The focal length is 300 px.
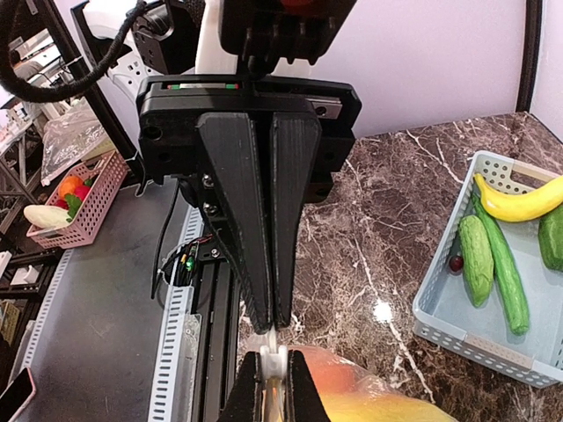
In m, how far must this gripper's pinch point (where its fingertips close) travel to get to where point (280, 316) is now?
0.02

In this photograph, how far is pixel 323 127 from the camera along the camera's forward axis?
144mm

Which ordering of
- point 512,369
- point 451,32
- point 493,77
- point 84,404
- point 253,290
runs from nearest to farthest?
point 253,290 < point 512,369 < point 84,404 < point 451,32 < point 493,77

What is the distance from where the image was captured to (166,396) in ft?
1.11

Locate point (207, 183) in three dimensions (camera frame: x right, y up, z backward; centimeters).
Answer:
(-3.0, 1.3, -13.3)

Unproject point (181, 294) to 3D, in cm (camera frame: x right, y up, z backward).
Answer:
(-14.7, -13.2, -45.8)

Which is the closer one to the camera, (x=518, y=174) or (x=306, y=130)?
(x=306, y=130)

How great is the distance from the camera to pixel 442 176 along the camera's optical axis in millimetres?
477

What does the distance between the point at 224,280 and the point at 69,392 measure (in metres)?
0.35

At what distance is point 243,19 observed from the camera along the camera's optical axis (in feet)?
0.25

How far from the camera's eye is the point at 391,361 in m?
0.31

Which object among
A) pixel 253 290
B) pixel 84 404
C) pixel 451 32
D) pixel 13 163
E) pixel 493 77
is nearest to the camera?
pixel 253 290

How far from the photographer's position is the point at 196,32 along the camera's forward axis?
0.620 ft

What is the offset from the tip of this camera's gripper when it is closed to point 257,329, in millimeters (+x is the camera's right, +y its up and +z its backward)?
(-6, 12, -5)

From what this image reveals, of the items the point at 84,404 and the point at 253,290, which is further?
the point at 84,404

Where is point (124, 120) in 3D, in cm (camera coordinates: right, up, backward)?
(-34.9, 21.5, -62.7)

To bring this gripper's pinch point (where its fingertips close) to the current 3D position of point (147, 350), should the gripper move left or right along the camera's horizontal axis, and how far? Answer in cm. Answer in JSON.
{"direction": "left", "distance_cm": 19.1}

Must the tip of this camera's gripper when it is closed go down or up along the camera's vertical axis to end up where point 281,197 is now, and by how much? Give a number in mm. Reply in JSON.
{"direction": "up", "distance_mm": 57}

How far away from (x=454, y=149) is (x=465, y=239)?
0.841 feet

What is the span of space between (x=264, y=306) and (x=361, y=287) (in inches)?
12.76

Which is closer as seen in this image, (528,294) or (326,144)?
(326,144)

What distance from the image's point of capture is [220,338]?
388mm

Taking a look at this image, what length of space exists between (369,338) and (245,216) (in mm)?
308

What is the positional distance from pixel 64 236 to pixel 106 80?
37.3 centimetres

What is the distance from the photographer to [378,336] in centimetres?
33.4

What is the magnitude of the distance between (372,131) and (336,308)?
1.367 ft

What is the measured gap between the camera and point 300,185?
0.11 metres
